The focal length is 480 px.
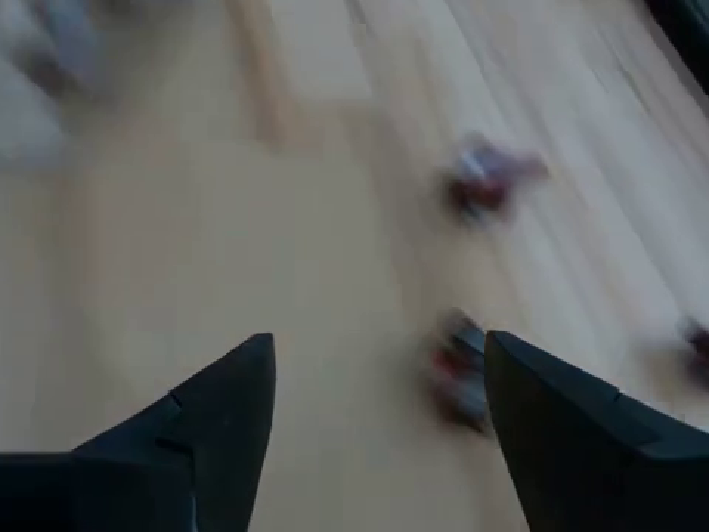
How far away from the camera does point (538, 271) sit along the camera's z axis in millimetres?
221

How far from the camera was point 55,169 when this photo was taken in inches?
6.61

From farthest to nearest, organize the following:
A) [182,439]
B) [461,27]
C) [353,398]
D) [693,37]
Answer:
[693,37] > [461,27] > [353,398] > [182,439]

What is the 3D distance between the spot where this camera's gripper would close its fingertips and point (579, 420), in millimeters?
49

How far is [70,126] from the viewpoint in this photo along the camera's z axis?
177mm

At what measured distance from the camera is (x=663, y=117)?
0.31 meters

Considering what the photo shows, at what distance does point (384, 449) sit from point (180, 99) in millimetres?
161

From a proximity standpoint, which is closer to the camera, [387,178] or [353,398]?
[353,398]

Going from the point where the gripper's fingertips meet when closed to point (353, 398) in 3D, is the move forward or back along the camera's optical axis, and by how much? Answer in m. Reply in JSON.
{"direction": "forward", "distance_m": 0.059}

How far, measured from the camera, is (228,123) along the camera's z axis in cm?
20.2

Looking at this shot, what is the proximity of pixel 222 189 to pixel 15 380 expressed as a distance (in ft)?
0.31

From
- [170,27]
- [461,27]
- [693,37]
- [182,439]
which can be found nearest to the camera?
[182,439]

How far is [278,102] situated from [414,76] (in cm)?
7.9

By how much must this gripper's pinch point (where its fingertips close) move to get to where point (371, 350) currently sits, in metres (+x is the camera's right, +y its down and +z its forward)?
(0.003, 0.012, 0.068)

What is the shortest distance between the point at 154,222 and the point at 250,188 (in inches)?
1.58

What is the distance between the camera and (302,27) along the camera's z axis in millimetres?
242

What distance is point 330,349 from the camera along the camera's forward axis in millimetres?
173

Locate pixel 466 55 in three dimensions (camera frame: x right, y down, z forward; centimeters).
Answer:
(6.2, -11.9, 27.5)

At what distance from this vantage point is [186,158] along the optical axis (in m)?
0.19

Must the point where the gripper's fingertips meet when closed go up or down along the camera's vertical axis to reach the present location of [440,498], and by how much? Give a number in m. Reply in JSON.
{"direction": "down", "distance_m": 0.059}

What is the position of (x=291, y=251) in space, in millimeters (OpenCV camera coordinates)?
(-25, -5, 185)

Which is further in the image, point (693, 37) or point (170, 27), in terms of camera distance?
point (693, 37)

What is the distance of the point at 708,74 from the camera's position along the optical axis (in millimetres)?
336

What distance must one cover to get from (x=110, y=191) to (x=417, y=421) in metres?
0.14

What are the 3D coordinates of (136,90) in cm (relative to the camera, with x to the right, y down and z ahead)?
(-9.1, -7.3, 19.4)

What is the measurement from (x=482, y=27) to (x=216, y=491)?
30.0 cm

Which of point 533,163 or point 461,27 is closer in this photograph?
point 533,163
